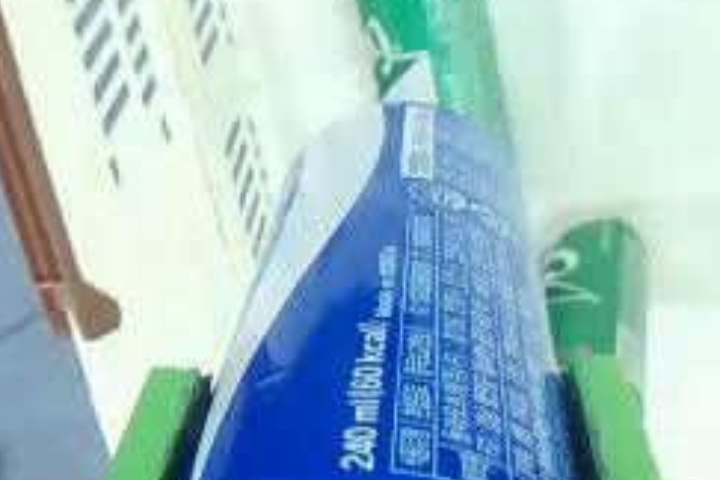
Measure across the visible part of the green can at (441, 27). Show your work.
True size ≈ 4.7 cm
Opposite edges: (369, 41), (489, 18)
Size in pixels = sqrt((489 - 369)^2 + (41 - 18)^2) = 122 px
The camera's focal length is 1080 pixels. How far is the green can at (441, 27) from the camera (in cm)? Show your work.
Distance from the camera = focal length * true size / size in pixels = 1080 * 4.7 / 122 = 41.6 cm
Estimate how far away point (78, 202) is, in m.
0.315
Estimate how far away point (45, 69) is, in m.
0.309
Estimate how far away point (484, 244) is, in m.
0.152
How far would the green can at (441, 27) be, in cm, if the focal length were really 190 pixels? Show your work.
Distance from the camera = focal length * true size / size in pixels = 190 * 4.7 / 122 = 7.3 cm
